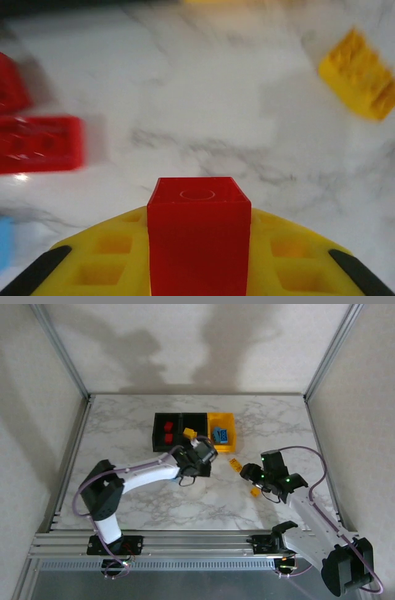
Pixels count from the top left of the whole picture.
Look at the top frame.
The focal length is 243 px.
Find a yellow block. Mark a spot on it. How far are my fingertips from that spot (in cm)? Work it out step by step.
Where the fingertips would meet: pixel (198, 222), depth ≈ 9.5 cm
Yellow block: pixel (357, 75), depth ≈ 16.4 cm
Ahead = object depth − fingertip depth = 16.4 − 9.5 = 6.9 cm
Right of the fingertips ≈ 10.9 cm
Down from the fingertips ≈ -7.9 cm
Total distance = √(ahead² + right² + down²) = √(6.9² + 10.9² + (-7.9)²) = 15.1 cm
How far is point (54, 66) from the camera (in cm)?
15.4
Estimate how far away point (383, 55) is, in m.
0.191
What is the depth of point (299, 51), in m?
0.180
